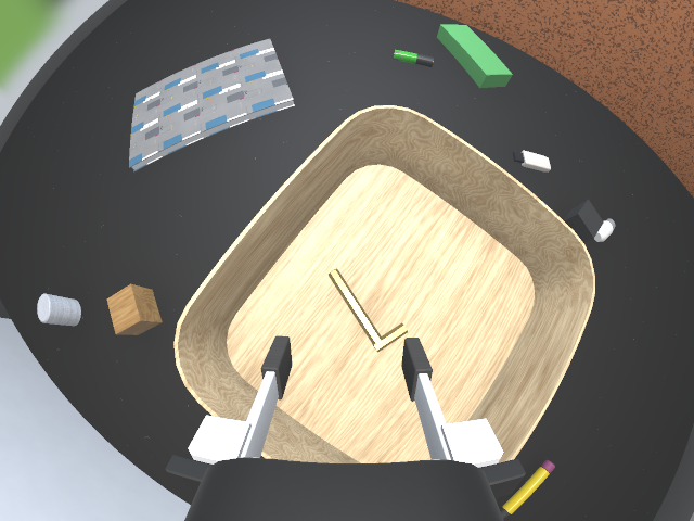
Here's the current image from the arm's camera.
Q: What's the depth of the marker located at 527,488 in this frame, in cm? Answer in a sentence.
A: The distance between the lens and the marker located at 527,488 is 18.5 cm.
Q: Distance of the hex key located at 363,317 from the lens, in cm? Answer in a sentence.
A: In camera coordinates, the hex key located at 363,317 has a depth of 22.5 cm.
Q: Which is closer: the block located at 133,310, the book located at 206,101? Answer in a sentence.
A: Of the book located at 206,101 and the block located at 133,310, the one nearer the lens is the block.
Q: distance from camera to the USB stick located at 532,161, in cm? Answer in a sentence.
A: From the lens, the USB stick located at 532,161 is about 26.7 cm away.
Q: I need to know which of the spot at 394,355 and the spot at 286,123 is farther from the camera. Answer in a sentence.
A: Ranking the spot at 394,355 and the spot at 286,123 by depth, the farther comes out as the spot at 286,123.
Q: How far back from the lens is the bin located at 403,264, in cm? Answer in a sentence.
A: The range from the camera to the bin located at 403,264 is 24.4 cm.
Q: What's the 3D distance the spot at 618,220 to the bin located at 403,264, in cm? Answer in a sentence.
A: Measured in 3D, the distance from the spot at 618,220 to the bin located at 403,264 is 32.0 cm.
Q: Checking: how far is the cylinder located at 59,310 from my camera right now, in cm? Answer in a sentence.
A: The distance from the camera to the cylinder located at 59,310 is 19.2 cm.
